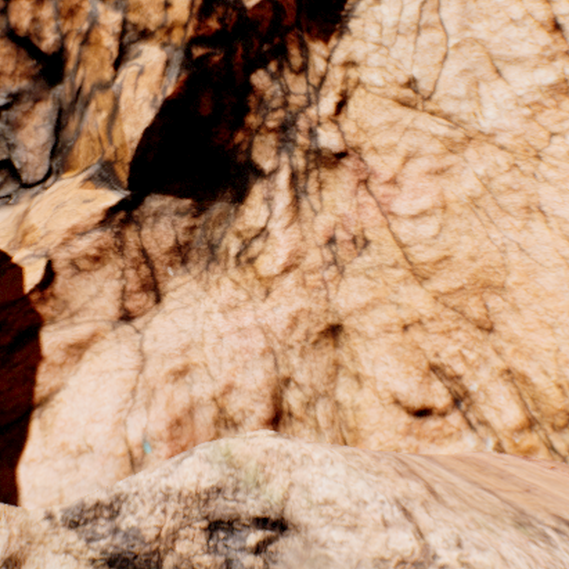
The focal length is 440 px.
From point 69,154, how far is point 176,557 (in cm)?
1033

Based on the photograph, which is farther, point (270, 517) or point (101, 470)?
point (101, 470)

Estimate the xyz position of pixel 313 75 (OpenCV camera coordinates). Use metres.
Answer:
(0.72, -5.44, 11.23)

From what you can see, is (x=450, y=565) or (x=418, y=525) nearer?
(x=450, y=565)

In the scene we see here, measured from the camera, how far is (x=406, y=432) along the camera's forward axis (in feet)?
28.5

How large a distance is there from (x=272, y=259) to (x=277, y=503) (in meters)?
5.86

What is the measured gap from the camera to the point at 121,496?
5.17 metres

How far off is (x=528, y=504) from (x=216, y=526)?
358cm

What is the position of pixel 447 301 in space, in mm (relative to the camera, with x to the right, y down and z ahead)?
(3325, 293, 9842)

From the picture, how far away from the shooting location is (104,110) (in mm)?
10143

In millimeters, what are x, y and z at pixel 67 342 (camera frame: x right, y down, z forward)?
(-3750, 992, 7299)

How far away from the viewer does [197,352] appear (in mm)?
8117

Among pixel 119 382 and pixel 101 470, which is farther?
pixel 119 382

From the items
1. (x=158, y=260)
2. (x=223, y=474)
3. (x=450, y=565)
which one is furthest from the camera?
(x=158, y=260)

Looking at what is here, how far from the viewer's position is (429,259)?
10214mm

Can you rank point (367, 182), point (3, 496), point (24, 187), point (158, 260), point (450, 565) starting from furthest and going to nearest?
point (24, 187) → point (367, 182) → point (158, 260) → point (3, 496) → point (450, 565)

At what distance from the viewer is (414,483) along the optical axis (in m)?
5.42

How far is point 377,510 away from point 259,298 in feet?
17.5

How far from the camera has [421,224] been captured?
34.7ft

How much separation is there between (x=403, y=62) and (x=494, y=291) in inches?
260

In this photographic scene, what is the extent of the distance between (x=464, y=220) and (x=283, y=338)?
203 inches

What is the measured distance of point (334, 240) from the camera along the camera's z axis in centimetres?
1026

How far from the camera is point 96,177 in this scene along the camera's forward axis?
9919 millimetres
